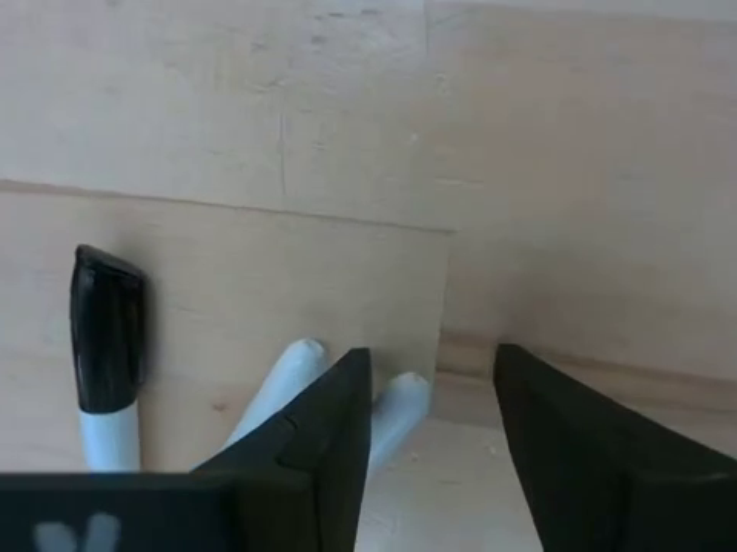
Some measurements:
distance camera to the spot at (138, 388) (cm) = 12.4
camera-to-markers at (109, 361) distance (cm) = 11.6
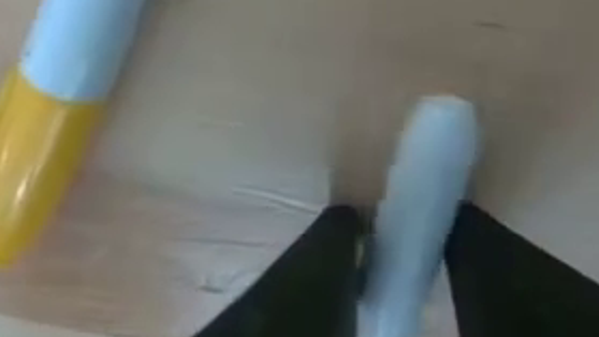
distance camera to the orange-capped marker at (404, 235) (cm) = 9.5
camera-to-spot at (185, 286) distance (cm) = 10.5
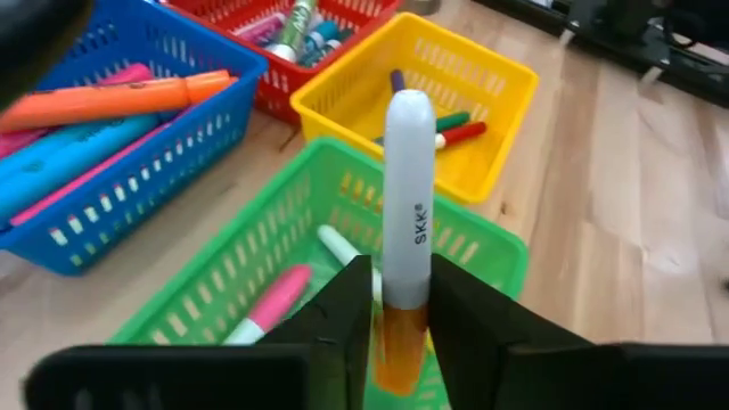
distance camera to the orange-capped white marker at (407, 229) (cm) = 8.5
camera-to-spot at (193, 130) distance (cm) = 18.3
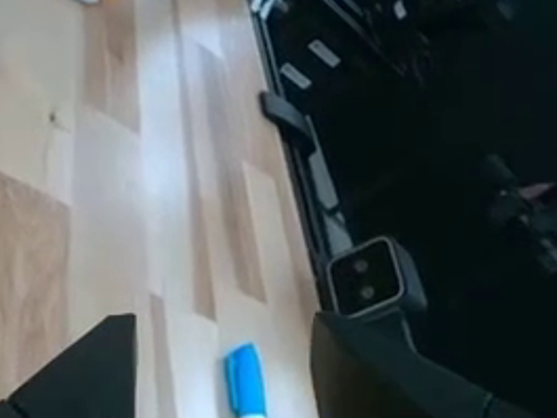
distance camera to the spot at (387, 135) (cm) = 274.7
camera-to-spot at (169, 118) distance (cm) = 40.1
